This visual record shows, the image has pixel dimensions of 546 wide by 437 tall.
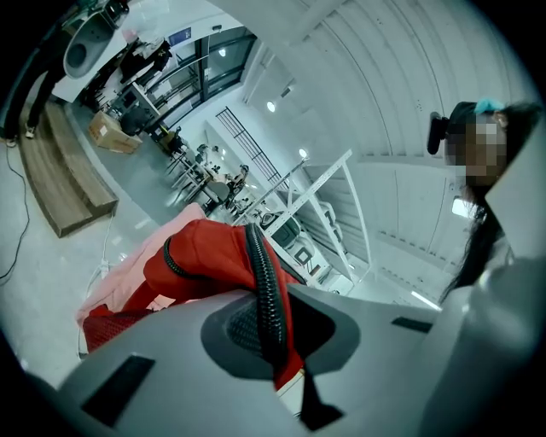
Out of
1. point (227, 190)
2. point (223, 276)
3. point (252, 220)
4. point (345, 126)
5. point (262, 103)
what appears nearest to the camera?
point (223, 276)

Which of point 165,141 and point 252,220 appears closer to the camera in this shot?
point 252,220

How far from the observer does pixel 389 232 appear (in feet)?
7.476

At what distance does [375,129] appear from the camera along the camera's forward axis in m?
1.174

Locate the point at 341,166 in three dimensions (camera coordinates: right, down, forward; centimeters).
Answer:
(54.5, -43.0, 91.6)

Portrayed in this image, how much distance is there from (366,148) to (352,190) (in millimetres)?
1115

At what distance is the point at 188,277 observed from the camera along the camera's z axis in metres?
0.093

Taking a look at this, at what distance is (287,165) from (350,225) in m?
5.670

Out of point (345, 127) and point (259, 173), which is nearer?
point (345, 127)

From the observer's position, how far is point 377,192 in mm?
1903

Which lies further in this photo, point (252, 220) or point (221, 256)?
point (252, 220)

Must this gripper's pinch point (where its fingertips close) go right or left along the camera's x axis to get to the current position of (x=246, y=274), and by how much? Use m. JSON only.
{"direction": "left", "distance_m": 0.027}

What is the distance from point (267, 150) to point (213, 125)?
2791 millimetres

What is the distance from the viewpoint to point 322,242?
157.5 centimetres

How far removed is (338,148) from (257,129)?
5067mm

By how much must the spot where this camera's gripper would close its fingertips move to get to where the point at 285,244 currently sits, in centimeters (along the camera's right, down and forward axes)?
(9.4, 16.1, 97.7)

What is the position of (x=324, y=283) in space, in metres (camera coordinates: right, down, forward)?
(0.952, 1.198, 2.163)

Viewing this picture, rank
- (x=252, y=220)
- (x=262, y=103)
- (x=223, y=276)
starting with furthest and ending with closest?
1. (x=262, y=103)
2. (x=252, y=220)
3. (x=223, y=276)

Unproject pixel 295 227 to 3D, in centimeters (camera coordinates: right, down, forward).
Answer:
(18.9, 6.7, 108.6)

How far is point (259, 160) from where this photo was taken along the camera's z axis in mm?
5897

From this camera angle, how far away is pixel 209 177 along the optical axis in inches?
86.28

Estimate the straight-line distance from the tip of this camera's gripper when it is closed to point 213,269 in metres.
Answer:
0.059

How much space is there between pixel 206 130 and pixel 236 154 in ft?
6.020

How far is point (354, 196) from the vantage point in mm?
1072

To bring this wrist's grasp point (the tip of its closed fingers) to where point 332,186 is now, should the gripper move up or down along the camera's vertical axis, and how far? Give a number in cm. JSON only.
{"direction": "up", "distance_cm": 40.4}

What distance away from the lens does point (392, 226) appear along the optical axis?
82.89 inches

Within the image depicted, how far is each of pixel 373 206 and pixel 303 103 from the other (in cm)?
395.5
